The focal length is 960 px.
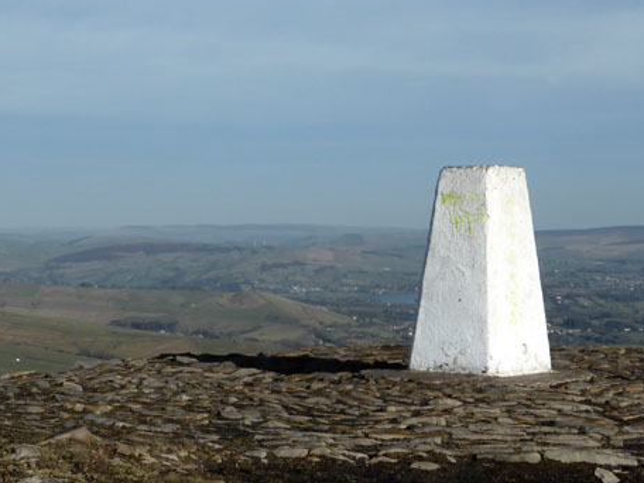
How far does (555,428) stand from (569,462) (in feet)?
6.82

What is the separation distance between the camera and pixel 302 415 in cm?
1513

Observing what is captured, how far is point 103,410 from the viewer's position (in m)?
15.1

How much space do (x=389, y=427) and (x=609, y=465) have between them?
131 inches

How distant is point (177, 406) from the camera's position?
1588 cm

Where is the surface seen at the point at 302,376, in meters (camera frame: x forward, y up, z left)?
(19.12, -2.68, 0.38)

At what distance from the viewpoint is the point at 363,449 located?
12434 millimetres

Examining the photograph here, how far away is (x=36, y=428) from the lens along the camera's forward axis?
12.9m

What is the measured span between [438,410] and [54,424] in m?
5.85

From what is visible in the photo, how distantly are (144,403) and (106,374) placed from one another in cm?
393

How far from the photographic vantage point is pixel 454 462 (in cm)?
1189

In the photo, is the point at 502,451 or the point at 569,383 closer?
the point at 502,451

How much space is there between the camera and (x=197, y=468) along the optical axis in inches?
429

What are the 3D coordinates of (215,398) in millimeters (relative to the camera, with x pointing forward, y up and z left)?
(16671, -2732, 1850)

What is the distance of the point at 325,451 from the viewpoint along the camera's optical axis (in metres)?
12.1

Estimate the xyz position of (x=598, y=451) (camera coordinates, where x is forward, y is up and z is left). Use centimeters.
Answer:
(1223, -265, -349)

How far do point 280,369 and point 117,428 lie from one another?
25.5 feet

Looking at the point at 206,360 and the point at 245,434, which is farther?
the point at 206,360

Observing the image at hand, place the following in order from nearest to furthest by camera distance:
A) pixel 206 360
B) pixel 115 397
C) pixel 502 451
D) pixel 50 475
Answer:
pixel 50 475 → pixel 502 451 → pixel 115 397 → pixel 206 360

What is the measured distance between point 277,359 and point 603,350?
25.3 feet

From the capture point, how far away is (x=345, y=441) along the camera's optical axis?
12.9m

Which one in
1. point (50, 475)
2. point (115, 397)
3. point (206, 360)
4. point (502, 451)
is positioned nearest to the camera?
point (50, 475)

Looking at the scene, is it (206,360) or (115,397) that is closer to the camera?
(115,397)
